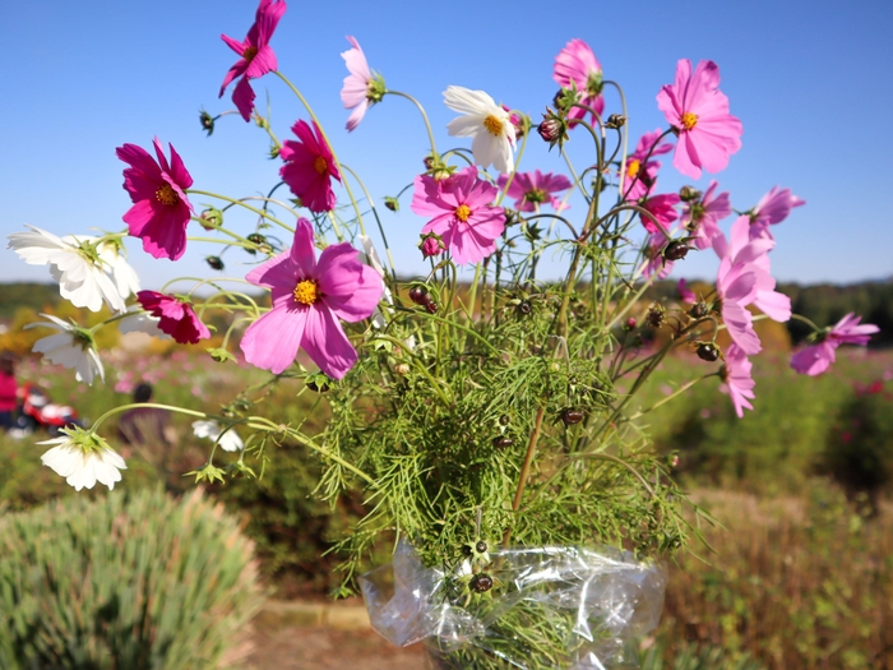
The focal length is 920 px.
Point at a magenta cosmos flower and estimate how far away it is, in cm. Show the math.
Pixel: (311, 305)
Opposite edges: (272, 372), (348, 243)
Span in pixels = √((348 − 272)² + (372 − 243)²) = 150 px
Actual span ≈ 7.3 cm
Distance from the camera = focal length × actual span / span in pixels = 920 × 7.3 / 150 = 44.8 cm
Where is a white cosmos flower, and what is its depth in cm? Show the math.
Pixel: (79, 267)
Opposite edges: (12, 234), (135, 291)
Span in pixels = √((135 − 12)² + (291 − 234)²) = 136 px
Actual span ≈ 7.2 cm
Distance from the camera = focal length × actual span / span in pixels = 920 × 7.2 / 136 = 48.7 cm
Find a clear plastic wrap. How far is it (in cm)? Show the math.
Pixel: (521, 606)
Opposite edges: (368, 606), (661, 609)
Span in pixels = √((661 − 368)² + (609 − 606)²) = 293 px
Actual span ≈ 17.8 cm
Distance from the camera = focal length × actual span / span in pixels = 920 × 17.8 / 293 = 55.9 cm
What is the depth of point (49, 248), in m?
0.489
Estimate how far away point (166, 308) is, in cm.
47.6
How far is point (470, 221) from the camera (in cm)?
50.6
